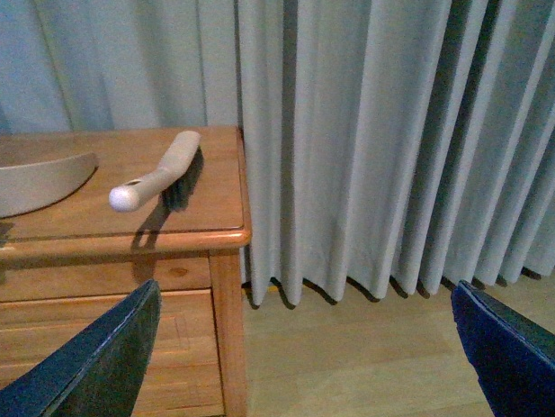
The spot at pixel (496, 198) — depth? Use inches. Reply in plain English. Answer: Seen from the camera, the spot at pixel (496, 198) lies at a depth of 33.4in.
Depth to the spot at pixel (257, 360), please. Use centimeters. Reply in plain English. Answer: The spot at pixel (257, 360) has a depth from the camera of 82.9cm.
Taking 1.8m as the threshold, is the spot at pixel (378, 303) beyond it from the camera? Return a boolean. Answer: False
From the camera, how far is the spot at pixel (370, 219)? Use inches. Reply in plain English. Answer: The spot at pixel (370, 219) lies at roughly 35.7in from the camera.
